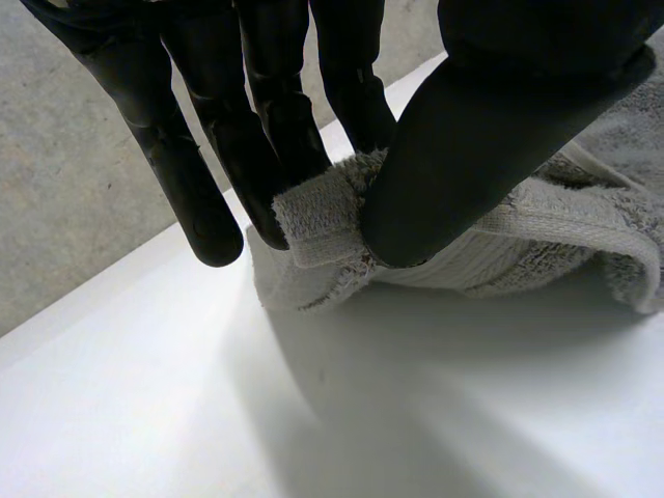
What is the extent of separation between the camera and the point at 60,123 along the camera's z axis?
55.8cm

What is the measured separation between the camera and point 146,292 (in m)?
0.450

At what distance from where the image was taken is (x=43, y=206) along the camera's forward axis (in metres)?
0.574

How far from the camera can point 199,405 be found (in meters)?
0.245

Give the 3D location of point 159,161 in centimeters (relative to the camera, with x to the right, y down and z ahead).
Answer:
(-5.4, -2.8, 12.5)

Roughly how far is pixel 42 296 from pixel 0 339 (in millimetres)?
77

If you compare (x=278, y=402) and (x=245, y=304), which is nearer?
(x=278, y=402)

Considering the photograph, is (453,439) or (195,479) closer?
(453,439)

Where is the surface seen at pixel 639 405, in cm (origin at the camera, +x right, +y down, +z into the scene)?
(11.4, 5.7, 15.0)

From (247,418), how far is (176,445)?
47 millimetres

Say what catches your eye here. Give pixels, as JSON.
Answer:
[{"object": "towel", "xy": [323, 212]}]

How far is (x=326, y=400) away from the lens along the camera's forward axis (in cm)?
20.2

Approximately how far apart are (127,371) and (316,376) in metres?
0.190

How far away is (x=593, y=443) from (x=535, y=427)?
1.9 cm

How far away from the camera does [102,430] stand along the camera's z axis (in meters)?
0.273

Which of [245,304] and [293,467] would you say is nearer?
[293,467]

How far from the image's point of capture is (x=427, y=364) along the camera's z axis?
0.642 ft

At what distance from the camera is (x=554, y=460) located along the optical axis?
0.144m
